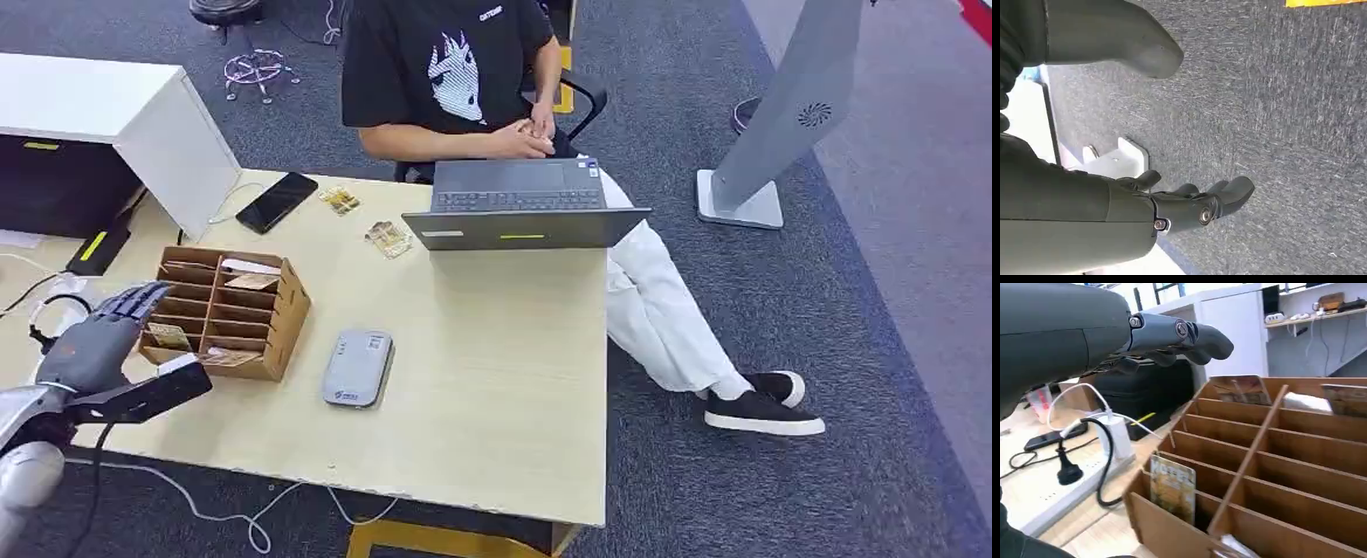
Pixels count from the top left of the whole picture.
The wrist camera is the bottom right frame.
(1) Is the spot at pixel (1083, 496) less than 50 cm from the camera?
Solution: Yes
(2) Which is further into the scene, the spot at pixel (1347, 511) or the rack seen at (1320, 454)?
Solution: In terms of distance to the camera, between the spot at pixel (1347, 511) and the rack seen at (1320, 454) the larger belongs to the rack seen at (1320, 454).
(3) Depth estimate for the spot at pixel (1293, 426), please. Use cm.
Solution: Along the camera's viewing axis, the spot at pixel (1293, 426) is 20.7 cm out.
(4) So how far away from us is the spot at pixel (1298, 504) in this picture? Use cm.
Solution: The spot at pixel (1298, 504) appears at a camera distance of 15.9 cm.
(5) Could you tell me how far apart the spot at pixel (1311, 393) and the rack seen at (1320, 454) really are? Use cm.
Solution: The vector from the spot at pixel (1311, 393) to the rack seen at (1320, 454) has a length of 5.9 cm.
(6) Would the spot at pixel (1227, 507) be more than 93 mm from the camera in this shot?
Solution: Yes
